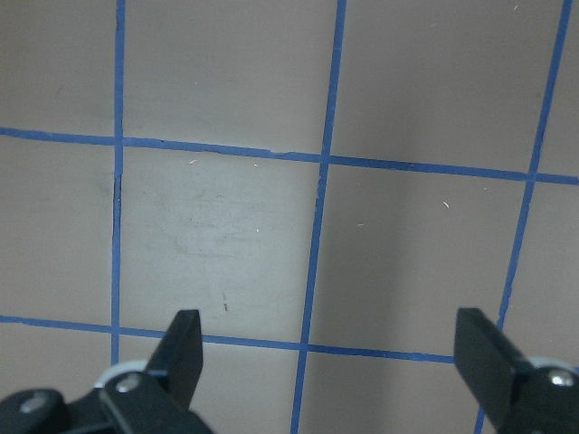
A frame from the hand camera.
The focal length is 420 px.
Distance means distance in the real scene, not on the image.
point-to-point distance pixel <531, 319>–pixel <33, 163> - 0.63 meters
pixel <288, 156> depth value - 0.49 meters
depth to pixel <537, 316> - 0.52 meters
